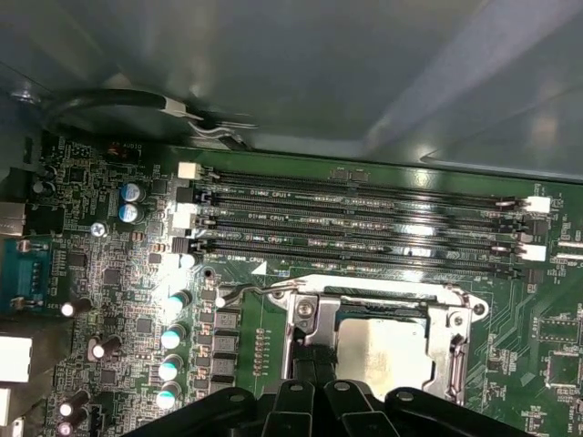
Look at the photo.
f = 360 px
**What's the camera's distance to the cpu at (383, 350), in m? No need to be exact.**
0.16 m

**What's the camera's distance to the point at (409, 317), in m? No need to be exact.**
0.16 m

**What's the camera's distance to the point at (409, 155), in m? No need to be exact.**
0.15 m

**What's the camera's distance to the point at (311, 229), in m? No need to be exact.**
0.17 m

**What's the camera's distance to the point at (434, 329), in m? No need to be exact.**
0.16 m

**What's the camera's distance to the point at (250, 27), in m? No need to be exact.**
0.07 m

